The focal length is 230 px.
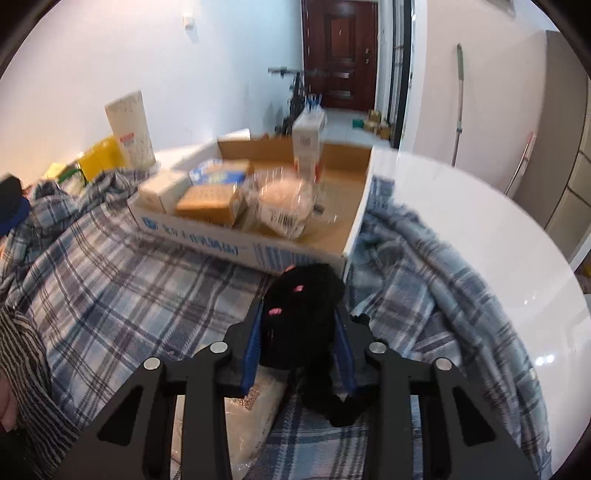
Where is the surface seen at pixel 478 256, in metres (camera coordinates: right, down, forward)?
(0.208, 0.010, 0.194)

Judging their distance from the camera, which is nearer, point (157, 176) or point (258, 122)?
point (157, 176)

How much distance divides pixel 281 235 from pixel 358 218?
2.70 inches

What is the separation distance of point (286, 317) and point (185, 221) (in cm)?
11.9

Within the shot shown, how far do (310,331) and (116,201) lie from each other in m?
0.357

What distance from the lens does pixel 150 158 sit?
0.379 metres

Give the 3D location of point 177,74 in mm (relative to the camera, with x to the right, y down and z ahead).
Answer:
(-604, -886, 797)

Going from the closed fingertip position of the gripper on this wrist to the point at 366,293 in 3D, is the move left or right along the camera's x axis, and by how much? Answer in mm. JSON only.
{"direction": "right", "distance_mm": 55}

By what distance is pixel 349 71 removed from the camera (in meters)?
2.843

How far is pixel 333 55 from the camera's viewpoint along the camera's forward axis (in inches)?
105.92

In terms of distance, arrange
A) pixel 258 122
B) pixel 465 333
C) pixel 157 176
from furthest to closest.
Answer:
pixel 258 122
pixel 157 176
pixel 465 333

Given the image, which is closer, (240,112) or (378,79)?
(240,112)

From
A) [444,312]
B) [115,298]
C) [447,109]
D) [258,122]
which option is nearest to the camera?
[444,312]

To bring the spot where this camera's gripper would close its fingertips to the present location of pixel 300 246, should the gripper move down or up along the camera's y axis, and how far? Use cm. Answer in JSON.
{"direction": "up", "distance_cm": 3.7}

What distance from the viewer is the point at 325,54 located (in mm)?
2704

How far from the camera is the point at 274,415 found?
100mm

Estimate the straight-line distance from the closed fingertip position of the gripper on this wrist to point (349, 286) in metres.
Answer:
0.062

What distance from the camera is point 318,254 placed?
0.137 m

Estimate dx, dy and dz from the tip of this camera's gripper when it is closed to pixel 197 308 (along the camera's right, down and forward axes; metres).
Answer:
(-0.078, 0.013, 0.036)

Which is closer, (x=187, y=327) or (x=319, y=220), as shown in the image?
(x=187, y=327)

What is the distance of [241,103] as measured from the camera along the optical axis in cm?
152.2

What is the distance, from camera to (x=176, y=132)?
37.65 inches

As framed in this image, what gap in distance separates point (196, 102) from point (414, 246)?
1372 mm

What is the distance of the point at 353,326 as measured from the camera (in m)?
0.091

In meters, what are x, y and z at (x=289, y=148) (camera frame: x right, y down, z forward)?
(-0.008, -0.133, 0.290)

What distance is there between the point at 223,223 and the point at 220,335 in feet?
0.300

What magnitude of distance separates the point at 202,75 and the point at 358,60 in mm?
3053
